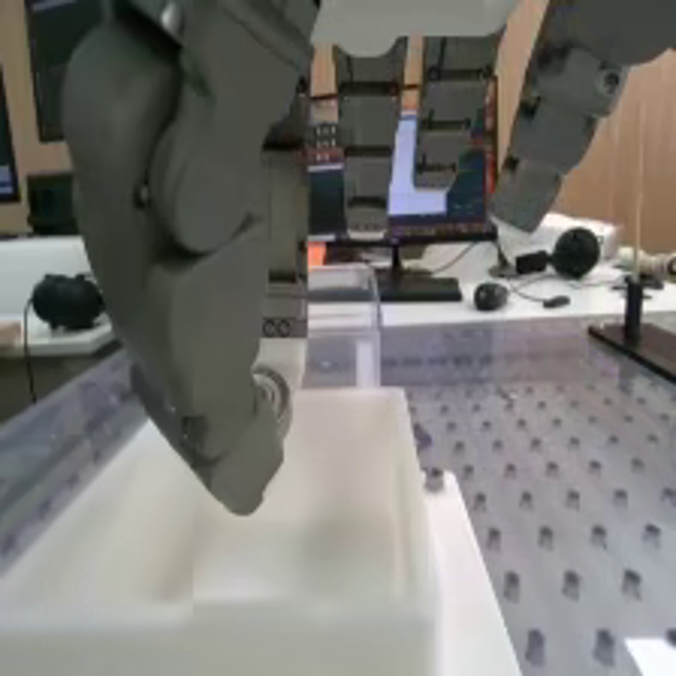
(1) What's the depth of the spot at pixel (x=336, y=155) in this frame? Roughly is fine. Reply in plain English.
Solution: In camera coordinates, the spot at pixel (x=336, y=155) has a depth of 44 inches.
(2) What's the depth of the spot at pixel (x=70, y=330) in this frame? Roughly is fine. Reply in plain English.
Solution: In camera coordinates, the spot at pixel (x=70, y=330) has a depth of 34 inches.
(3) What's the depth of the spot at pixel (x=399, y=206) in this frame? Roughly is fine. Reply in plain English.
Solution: In camera coordinates, the spot at pixel (x=399, y=206) has a depth of 44 inches.
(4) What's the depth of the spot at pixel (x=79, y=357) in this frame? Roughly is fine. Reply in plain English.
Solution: In camera coordinates, the spot at pixel (x=79, y=357) has a depth of 31 inches.
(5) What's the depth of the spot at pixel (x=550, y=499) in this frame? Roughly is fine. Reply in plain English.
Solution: In camera coordinates, the spot at pixel (x=550, y=499) has a depth of 8 inches.
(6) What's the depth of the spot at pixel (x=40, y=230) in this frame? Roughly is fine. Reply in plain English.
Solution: In camera coordinates, the spot at pixel (x=40, y=230) has a depth of 46 inches.
